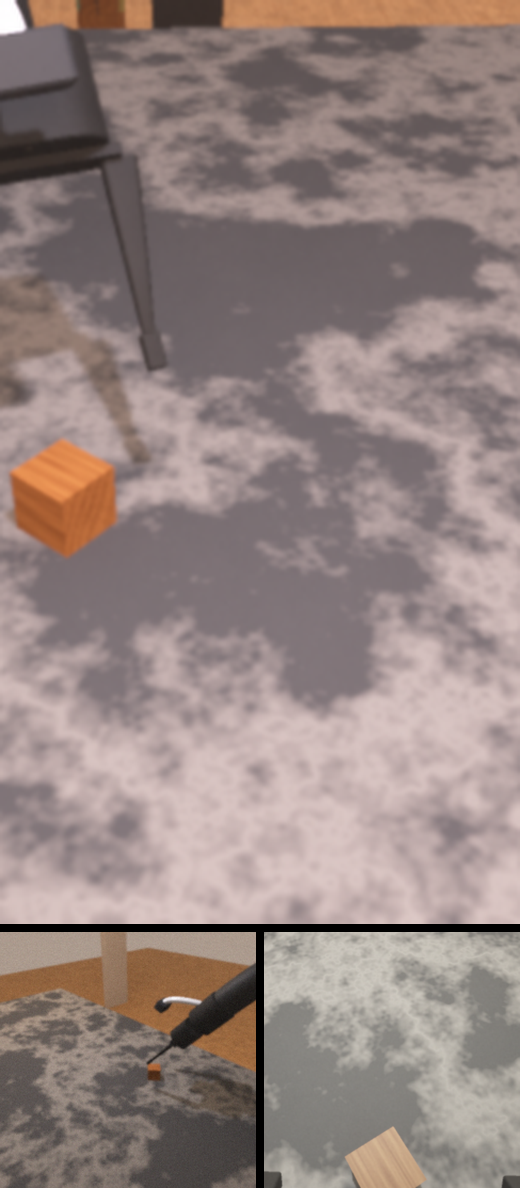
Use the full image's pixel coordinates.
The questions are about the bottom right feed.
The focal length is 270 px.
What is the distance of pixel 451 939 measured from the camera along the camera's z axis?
1.014ft

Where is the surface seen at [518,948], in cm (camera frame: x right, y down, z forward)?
(13.4, -12.1, 30.5)

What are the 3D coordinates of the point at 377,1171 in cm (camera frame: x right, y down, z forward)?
(-0.9, 6.8, 17.1)

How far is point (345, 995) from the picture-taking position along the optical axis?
27.2 centimetres

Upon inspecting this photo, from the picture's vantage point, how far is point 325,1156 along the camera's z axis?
0.678ft

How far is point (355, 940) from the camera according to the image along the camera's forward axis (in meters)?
0.30

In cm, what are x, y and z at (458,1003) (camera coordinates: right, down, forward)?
(6.3, -5.5, 27.1)

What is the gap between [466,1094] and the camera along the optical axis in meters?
0.23

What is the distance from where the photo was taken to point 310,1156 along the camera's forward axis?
0.675ft

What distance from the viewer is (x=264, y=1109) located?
219 mm

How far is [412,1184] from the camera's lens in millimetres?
169

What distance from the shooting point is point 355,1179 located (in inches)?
7.93
